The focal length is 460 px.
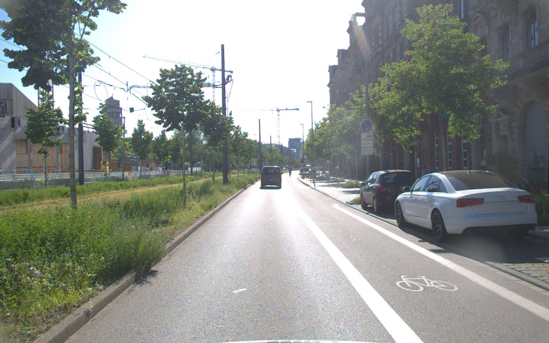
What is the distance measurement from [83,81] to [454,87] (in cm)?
1375

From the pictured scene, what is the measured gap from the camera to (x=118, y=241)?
666 cm

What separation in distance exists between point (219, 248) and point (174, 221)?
12.2ft

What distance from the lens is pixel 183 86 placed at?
1735 cm

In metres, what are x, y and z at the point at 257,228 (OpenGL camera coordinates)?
(-0.57, -1.49, -12.10)

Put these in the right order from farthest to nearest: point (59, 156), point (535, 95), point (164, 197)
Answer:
point (59, 156) > point (535, 95) > point (164, 197)

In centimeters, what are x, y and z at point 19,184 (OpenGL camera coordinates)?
(-1424, -83, -2533)

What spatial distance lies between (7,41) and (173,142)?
61829 millimetres

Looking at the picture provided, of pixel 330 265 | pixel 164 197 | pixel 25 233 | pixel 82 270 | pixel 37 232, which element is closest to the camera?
pixel 82 270

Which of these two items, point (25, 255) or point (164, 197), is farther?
point (164, 197)

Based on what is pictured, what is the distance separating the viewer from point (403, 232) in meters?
11.6

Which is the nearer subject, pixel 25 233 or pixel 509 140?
pixel 25 233

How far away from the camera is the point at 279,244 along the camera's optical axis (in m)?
9.53

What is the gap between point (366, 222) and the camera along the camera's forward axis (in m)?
13.7

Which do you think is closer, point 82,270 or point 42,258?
point 82,270

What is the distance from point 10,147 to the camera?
169 ft

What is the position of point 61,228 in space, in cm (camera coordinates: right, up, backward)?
(-303, -79, -643)

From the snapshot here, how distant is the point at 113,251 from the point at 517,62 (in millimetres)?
18753

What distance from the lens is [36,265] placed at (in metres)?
5.29

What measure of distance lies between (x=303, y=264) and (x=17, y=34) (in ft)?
17.2

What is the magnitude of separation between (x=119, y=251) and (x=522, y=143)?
2007 cm

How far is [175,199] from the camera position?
54.1ft

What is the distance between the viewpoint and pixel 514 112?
21509 mm
